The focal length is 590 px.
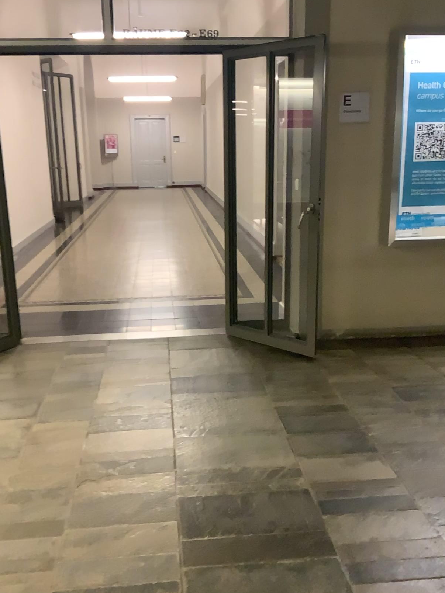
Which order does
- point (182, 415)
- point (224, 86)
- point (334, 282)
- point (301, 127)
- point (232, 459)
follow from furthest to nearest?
point (334, 282)
point (224, 86)
point (301, 127)
point (182, 415)
point (232, 459)

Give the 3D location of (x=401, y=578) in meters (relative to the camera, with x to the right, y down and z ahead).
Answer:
(0.63, 0.99, 2.11)

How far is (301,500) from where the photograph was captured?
8.34 feet

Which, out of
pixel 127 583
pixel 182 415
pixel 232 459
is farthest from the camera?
pixel 182 415

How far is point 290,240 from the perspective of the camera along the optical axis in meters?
3.98

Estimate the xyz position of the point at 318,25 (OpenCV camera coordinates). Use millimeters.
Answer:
(643, -1822, 3942)

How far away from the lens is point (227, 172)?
14.1 feet

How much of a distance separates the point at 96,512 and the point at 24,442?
75 cm

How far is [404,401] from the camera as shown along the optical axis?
11.5ft

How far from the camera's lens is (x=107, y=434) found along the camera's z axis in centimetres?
311

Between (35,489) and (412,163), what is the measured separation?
3.30 meters

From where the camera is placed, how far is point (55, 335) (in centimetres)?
458

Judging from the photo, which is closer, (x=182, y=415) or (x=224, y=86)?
(x=182, y=415)

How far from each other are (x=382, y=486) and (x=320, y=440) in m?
0.47

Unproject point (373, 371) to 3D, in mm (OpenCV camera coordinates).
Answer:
(1011, 498, 3990)

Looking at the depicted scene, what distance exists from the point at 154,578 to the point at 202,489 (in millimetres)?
568

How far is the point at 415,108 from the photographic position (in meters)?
4.23

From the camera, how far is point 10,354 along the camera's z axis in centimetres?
423

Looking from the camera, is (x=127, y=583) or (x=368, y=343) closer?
(x=127, y=583)

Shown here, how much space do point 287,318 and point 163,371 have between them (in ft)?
3.28

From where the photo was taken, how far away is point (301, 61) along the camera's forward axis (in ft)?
12.2

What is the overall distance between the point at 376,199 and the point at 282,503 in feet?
8.08

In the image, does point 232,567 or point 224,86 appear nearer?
point 232,567
